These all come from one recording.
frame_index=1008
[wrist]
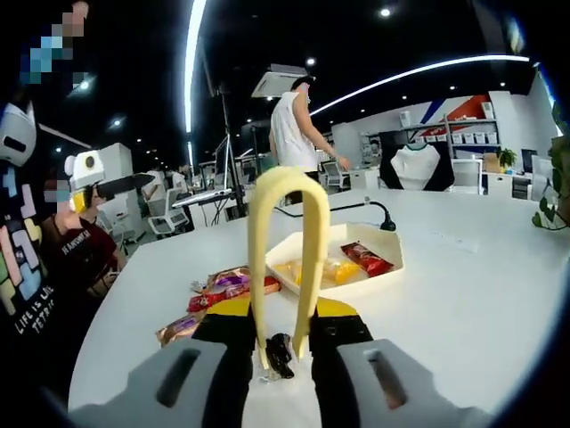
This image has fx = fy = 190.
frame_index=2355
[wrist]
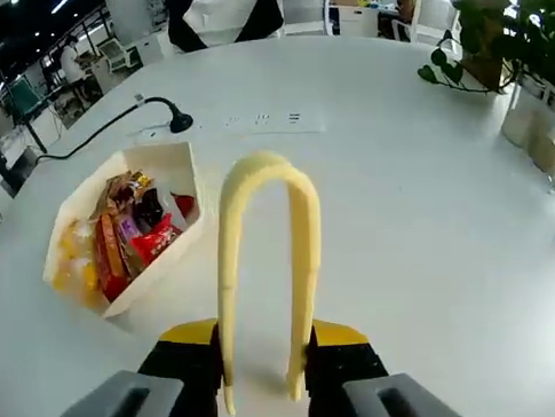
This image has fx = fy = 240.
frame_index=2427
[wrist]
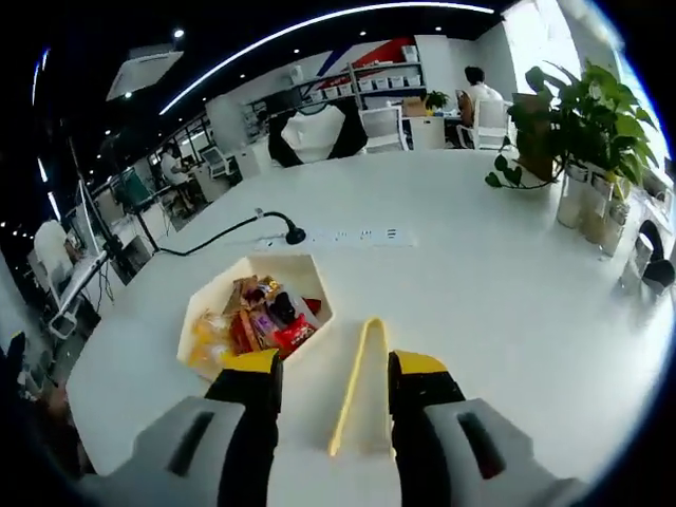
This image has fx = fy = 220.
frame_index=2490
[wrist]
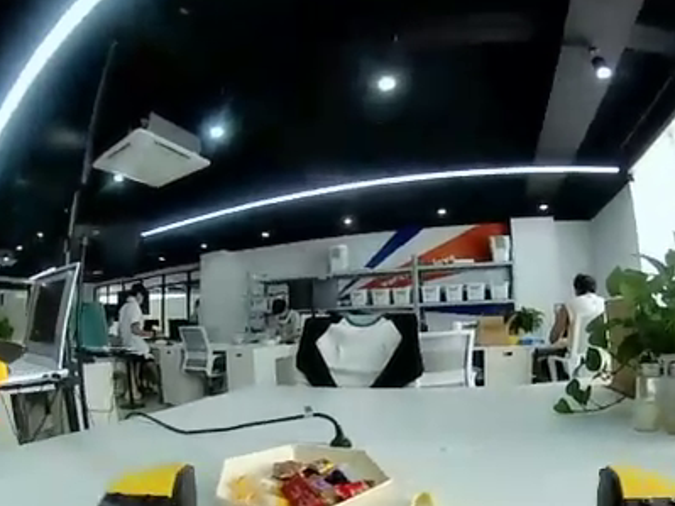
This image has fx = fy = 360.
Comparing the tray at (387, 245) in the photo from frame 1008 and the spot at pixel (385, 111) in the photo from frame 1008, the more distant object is the spot at pixel (385, 111) in the photo from frame 1008.
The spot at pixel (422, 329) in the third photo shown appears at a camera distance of 20 cm.
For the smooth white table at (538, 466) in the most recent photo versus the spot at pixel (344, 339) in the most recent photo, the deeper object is the spot at pixel (344, 339) in the most recent photo.
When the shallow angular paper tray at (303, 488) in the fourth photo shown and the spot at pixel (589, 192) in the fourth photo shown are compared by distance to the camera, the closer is the shallow angular paper tray at (303, 488) in the fourth photo shown.
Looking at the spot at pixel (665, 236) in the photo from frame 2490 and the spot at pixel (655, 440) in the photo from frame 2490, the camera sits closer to the spot at pixel (655, 440) in the photo from frame 2490.
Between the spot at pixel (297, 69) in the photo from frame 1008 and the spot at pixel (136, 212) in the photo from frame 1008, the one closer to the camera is the spot at pixel (297, 69) in the photo from frame 1008.
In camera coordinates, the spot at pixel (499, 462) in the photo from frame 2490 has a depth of 39 cm.
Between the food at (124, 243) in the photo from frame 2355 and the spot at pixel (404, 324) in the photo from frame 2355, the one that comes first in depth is the spot at pixel (404, 324) in the photo from frame 2355.
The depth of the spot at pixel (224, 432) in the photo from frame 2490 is 62 cm.
